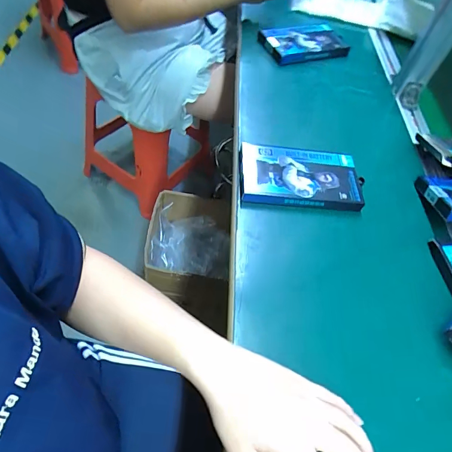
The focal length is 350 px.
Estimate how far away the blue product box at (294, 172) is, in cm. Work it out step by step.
Edges: (239, 171), (362, 184)
True size ≈ 17.4 cm
Apparent size = √((362 - 239)² + (184 - 171)²) = 124 px
Distance from the camera = focal length · true size / apparent size = 350 · 17.4 / 124 = 49.1 cm
